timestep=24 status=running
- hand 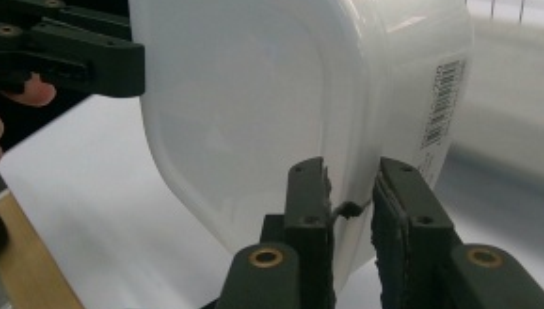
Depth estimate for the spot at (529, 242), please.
218 mm

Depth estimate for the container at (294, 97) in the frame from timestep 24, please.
115 mm

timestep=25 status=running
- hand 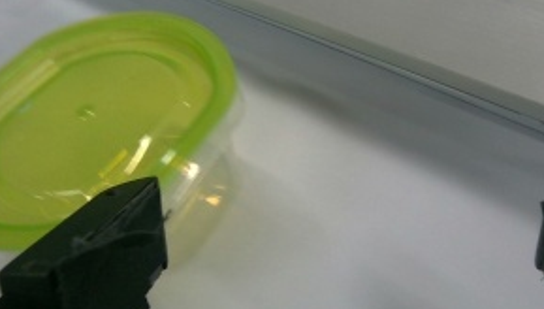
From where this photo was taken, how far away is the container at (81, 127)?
158 mm

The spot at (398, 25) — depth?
211 mm

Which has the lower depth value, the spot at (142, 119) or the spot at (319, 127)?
the spot at (142, 119)

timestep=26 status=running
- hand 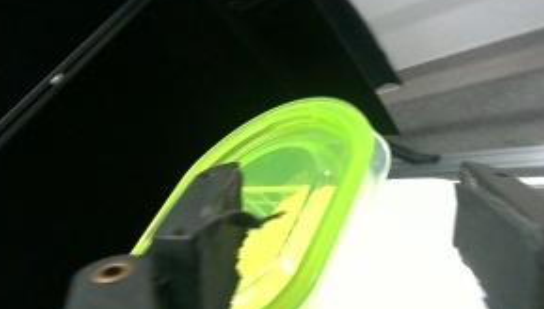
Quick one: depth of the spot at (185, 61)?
1264 mm

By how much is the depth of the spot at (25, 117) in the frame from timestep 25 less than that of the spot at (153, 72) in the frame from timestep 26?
1042 mm

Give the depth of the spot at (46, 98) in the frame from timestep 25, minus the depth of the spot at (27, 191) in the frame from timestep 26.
-842 mm

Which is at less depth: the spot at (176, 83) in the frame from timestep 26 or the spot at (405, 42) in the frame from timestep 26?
the spot at (176, 83) in the frame from timestep 26

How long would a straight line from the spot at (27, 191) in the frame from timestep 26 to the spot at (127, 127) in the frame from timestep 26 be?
281 mm

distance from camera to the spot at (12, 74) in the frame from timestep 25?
172 mm

